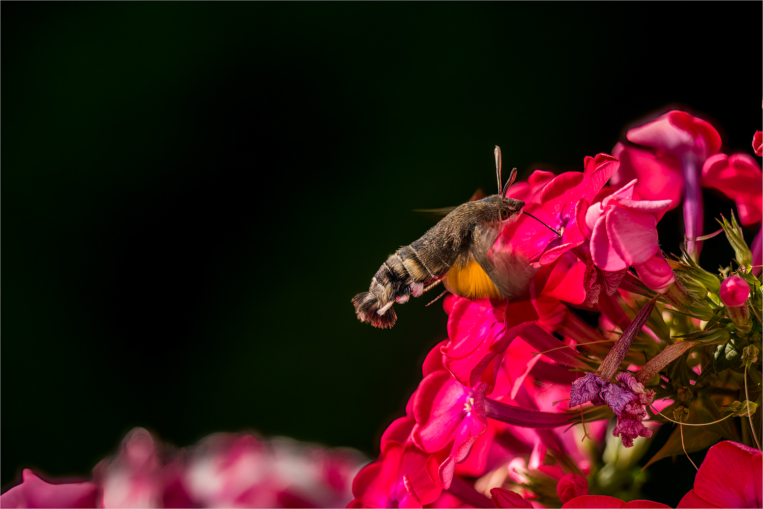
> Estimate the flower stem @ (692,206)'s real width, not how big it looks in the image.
0.3 cm
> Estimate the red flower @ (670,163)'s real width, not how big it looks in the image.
2.2 cm
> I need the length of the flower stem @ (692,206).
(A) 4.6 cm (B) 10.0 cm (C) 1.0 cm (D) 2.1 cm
(D) 2.1 cm
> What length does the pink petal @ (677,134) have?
1.8 cm
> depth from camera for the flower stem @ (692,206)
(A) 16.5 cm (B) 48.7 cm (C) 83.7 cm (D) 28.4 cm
(A) 16.5 cm
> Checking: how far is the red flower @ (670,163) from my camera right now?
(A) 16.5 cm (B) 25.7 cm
(A) 16.5 cm
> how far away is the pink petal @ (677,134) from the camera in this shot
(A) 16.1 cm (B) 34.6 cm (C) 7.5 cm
(A) 16.1 cm
